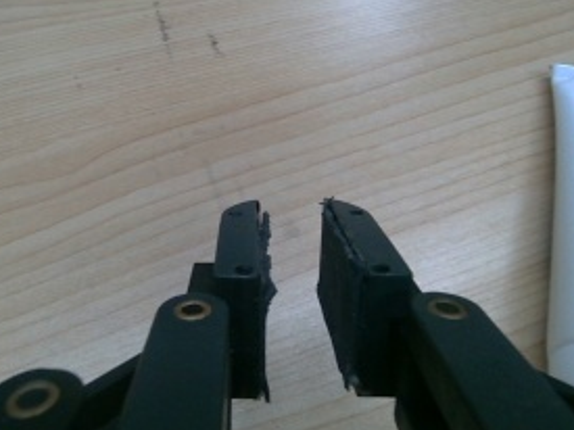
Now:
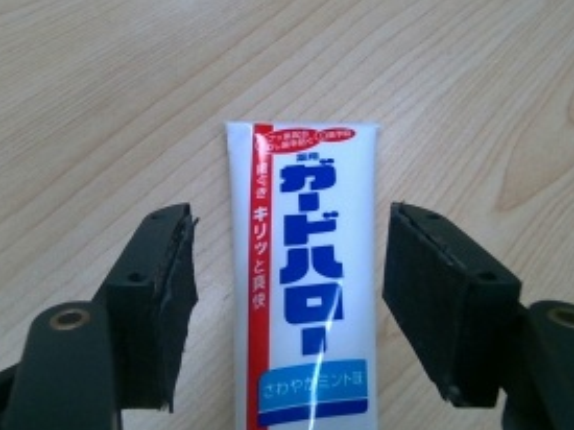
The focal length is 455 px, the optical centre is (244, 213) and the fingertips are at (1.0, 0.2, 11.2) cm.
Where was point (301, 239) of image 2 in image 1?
out of view
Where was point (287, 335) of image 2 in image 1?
out of view
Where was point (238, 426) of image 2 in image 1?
[572, 286]
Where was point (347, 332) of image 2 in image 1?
out of view
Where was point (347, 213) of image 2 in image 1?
out of view
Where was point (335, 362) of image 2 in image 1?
out of view
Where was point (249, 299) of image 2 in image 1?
out of view
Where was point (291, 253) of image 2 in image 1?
out of view
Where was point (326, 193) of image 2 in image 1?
out of view
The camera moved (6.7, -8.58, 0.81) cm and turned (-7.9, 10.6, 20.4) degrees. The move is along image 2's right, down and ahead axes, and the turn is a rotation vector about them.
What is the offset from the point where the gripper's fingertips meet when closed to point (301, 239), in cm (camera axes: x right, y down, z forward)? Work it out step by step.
Match in image 1: out of view, so can't triangulate
Depth: about 14.8 cm
Right of the camera = (x - centre x) * depth / focal length = (301 - 244) * 14.8 / 455 = 1.9 cm
Down from the camera = (y - centre y) * depth / focal length = (239 - 213) * 14.8 / 455 = 0.8 cm
Offset = (right, down, depth) - fingertips = (1.9, 0.8, 14.8) - (1.0, 0.2, 11.2) = (0.9, 0.6, 3.6) cm
Between the fingers? no
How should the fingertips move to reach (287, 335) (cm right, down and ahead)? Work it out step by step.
Match in image 1: out of view, so can't triangulate
Depth: about 13.1 cm
Right of the camera = (x - centre x) * depth / focal length = (287 - 244) * 13.1 / 455 = 1.2 cm
Down from the camera = (y - centre y) * depth / focal length = (335 - 213) * 13.1 / 455 = 3.5 cm
Offset = (right, down, depth) - fingertips = (1.2, 3.5, 13.1) - (1.0, 0.2, 11.2) = (0.2, 3.3, 1.9) cm
Between the fingers? no
